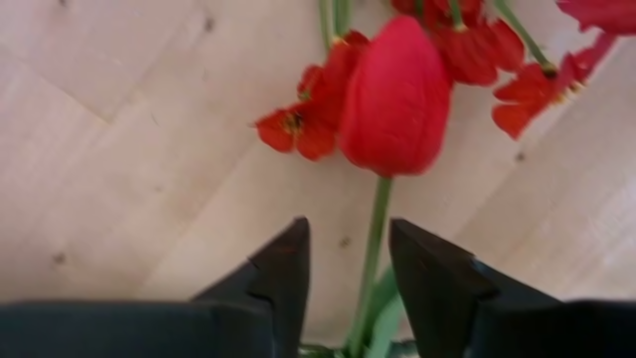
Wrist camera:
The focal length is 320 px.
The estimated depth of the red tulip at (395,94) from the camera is 8.9 centimeters.
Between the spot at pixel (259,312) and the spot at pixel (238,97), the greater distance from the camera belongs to the spot at pixel (238,97).
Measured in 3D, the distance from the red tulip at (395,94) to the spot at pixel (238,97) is 6.5 centimeters.
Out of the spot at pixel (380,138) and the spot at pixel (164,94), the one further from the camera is the spot at pixel (164,94).
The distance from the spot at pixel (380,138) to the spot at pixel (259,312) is 5.9 centimeters.
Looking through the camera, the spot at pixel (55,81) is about 11.9 centimeters away.
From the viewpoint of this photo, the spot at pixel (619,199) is 14.7 centimeters away.
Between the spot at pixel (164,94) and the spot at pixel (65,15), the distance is 4.3 centimeters.
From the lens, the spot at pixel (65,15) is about 11.6 centimeters away.
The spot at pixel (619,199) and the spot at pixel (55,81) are 24.3 centimeters apart.
